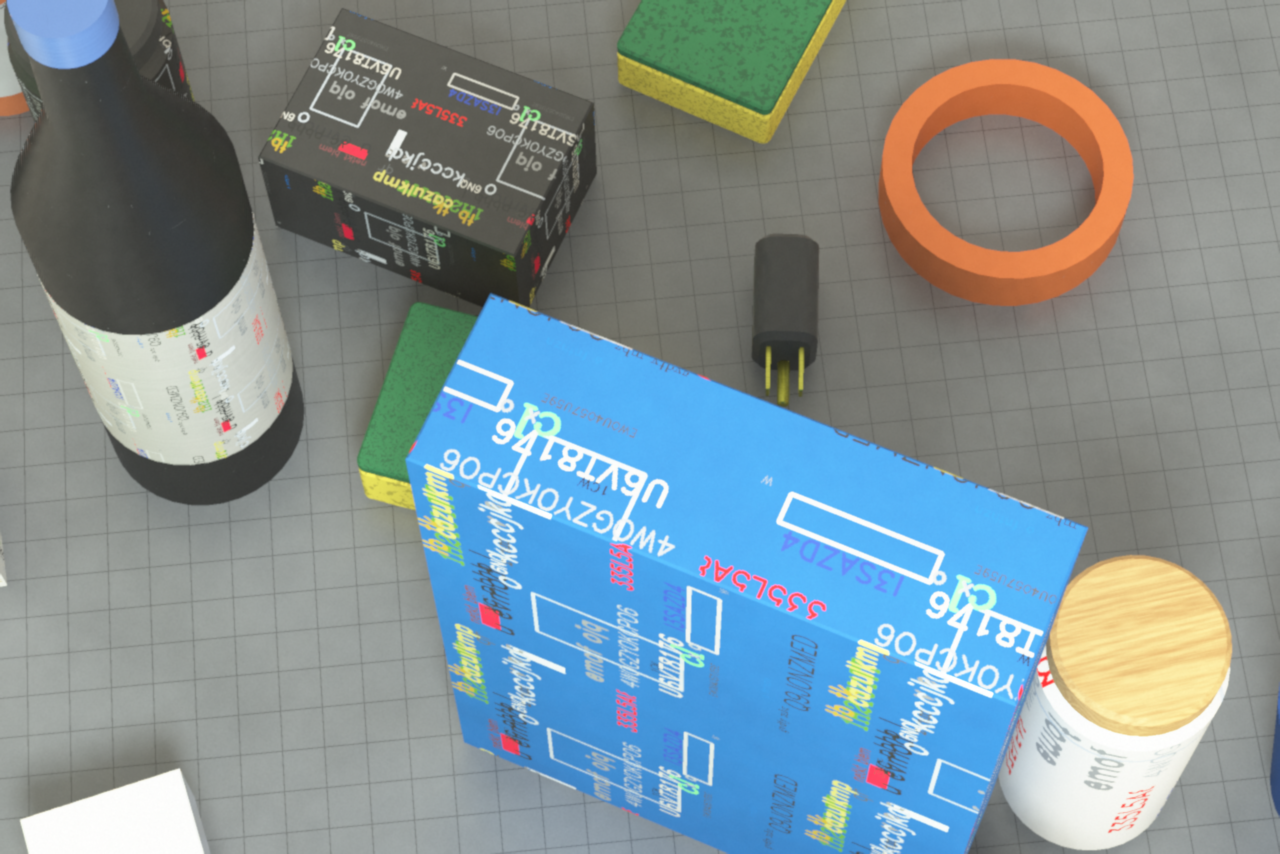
[INFO] camera-to-spot at [194, 800] distance: 104.3 cm
[INFO] which farther the box at [430, 162] vs the jar at [1117, 702]: the box
[INFO] straight-line distance the jar at [1117, 702] to the spot at [98, 57]: 37.6 cm
[INFO] camera-to-bottle at [152, 263] distance: 92.3 cm
[INFO] the spot at [715, 121] camera distance: 116.0 cm
[INFO] distance camera to the spot at [98, 57]: 84.8 cm
[INFO] farther from lens, the spot at [725, 502] or the spot at [1081, 295]: the spot at [1081, 295]
